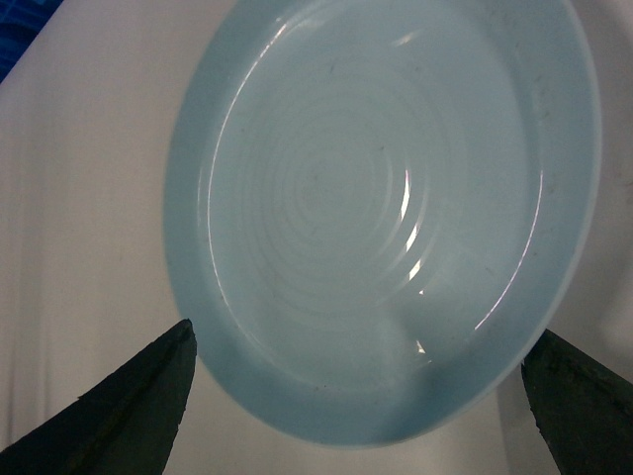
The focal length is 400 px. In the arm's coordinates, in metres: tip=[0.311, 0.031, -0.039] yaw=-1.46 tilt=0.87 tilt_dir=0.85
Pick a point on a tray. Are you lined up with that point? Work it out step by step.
Tray: pixel (386, 209)
Where the gripper would land if it went straight down: (419, 324)
Gap right in the image ≈ -0.014 m
Gap up in the image ≈ 0.040 m
Image right, in the arm's axes = (cos(yaw), sin(yaw)) = (cos(-1.46), sin(-1.46)) = (0.111, -0.994)
Image up, in the arm's axes = (-sin(yaw), cos(yaw)) = (0.994, 0.111)
Move = gap right · image right + gap up · image up = -0.014 · (0.111, -0.994) + 0.040 · (0.994, 0.111) = (0.038, 0.018) m
Target = tip + move = (0.311, 0.031) + (0.038, 0.018) = (0.349, 0.049) m
Length of the move = √(0.038² + 0.018²) = 0.042 m
Lined up (within 0.02 m)? 0.042 ≥ 0.02, so no
